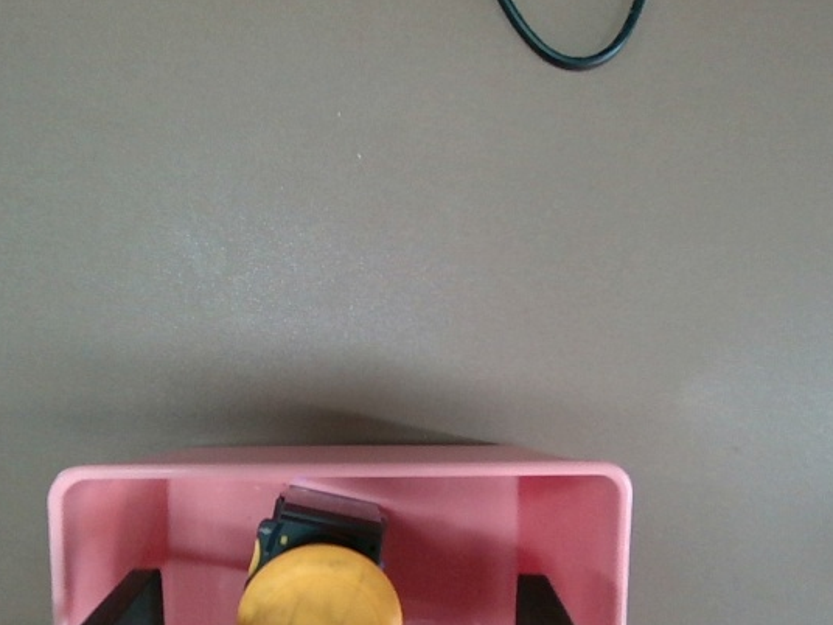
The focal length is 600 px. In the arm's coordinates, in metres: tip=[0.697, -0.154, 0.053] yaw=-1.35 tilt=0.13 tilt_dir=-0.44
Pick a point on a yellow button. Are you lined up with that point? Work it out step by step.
Yellow button: at (320, 624)
Going straight down, the gripper lands at: (345, 588)
Offset right in the picture ~ -0.006 m
Offset up in the picture ~ 0.001 m
Picture right, in the arm's axes = (cos(yaw), sin(yaw)) = (cos(-1.35), sin(-1.35)) = (0.219, -0.976)
Picture up, in the arm's axes = (-sin(yaw), cos(yaw)) = (0.976, 0.219)
Move = offset right * picture right + offset up * picture up = -0.006 * (0.219, -0.976) + 0.001 * (0.976, 0.219) = (0.000, 0.006) m
New position = tip + move = (0.697, -0.154) + (0.000, 0.006) = (0.697, -0.148) m
Distance to move = sqrt(0.000**2 + 0.006**2) = 0.006 m
Lined up (within 0.02 m)? 0.006 < 0.02, so yes
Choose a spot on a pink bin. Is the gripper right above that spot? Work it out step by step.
Pink bin: at (336, 462)
Going straight down, the gripper lands at: (345, 588)
Offset right in the picture ~ -0.002 m
Offset up in the picture ~ 0.033 m
Picture right, in the arm's axes = (cos(yaw), sin(yaw)) = (cos(-1.35), sin(-1.35)) = (0.219, -0.976)
Picture up, in the arm's axes = (-sin(yaw), cos(yaw)) = (0.976, 0.219)
Move = offset right * picture right + offset up * picture up = -0.002 * (0.219, -0.976) + 0.033 * (0.976, 0.219) = (0.032, 0.009) m
New position = tip + move = (0.697, -0.154) + (0.032, 0.009) = (0.729, -0.145) m
Distance to move = sqrt(0.032**2 + 0.009**2) = 0.033 m
Lined up (within 0.02 m)? 0.033 >= 0.02, so no
